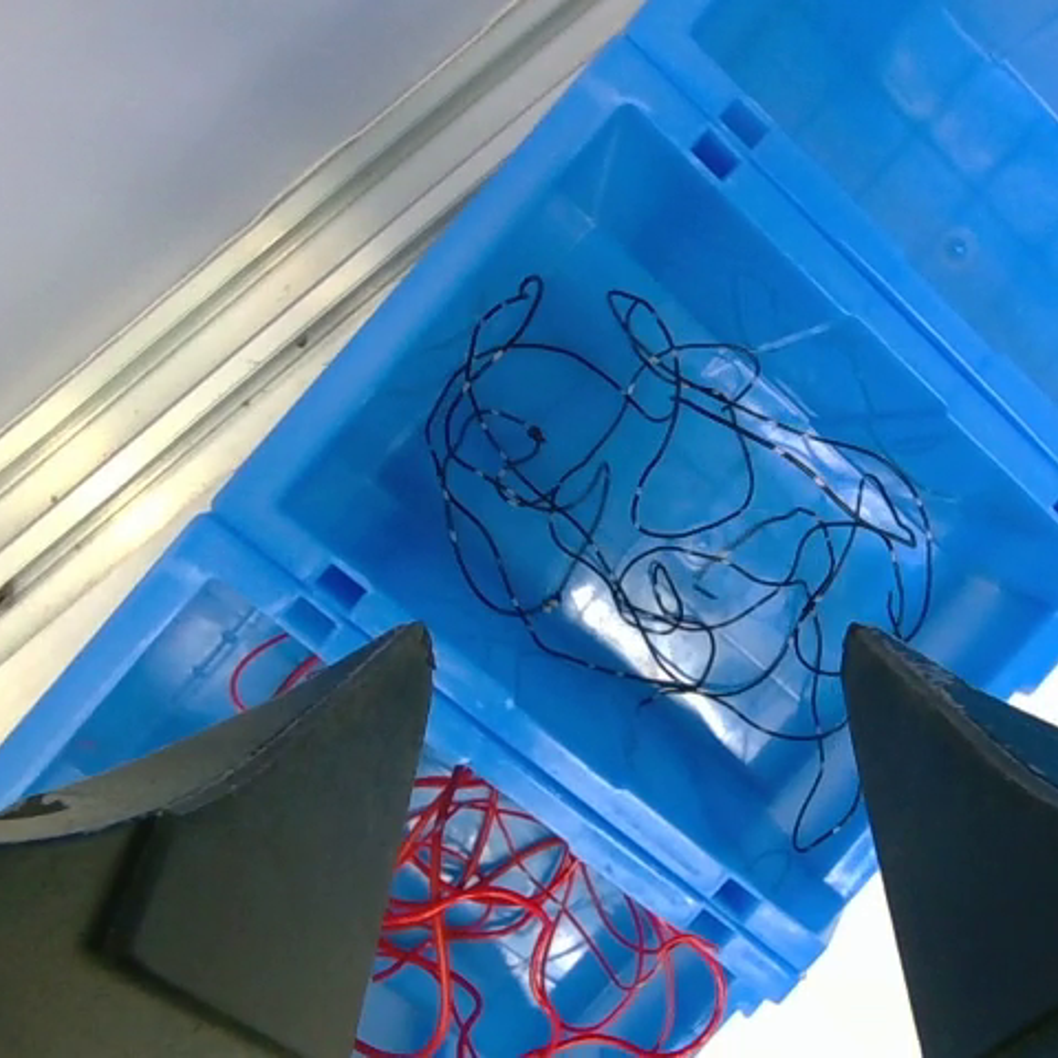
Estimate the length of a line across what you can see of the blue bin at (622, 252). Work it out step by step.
Real size ≈ 15.2 cm
Edges: (502, 741), (887, 299)
Apparent size = √((887 − 502)² + (741 − 299)²) = 586 px
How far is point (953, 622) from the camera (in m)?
0.336
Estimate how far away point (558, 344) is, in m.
0.317
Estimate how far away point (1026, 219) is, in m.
0.334
